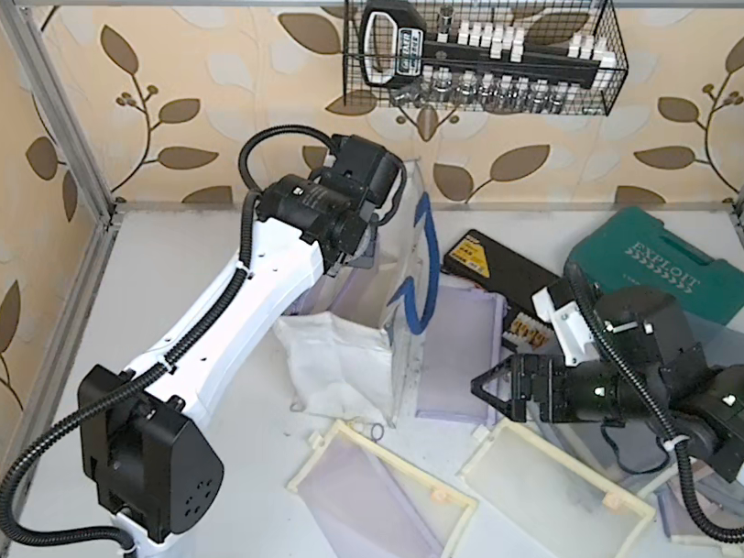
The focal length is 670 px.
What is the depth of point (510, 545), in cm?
86.0
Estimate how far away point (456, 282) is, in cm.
111.4
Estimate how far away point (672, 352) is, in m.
0.563
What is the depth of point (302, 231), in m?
0.568
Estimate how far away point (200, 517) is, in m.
0.549
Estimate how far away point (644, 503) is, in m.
0.839
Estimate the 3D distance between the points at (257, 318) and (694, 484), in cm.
36.0
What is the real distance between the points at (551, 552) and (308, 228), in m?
0.548
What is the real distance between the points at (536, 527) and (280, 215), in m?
0.548
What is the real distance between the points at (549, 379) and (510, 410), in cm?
4.8
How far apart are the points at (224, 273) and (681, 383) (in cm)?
39.5
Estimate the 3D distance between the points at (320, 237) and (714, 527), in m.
0.371
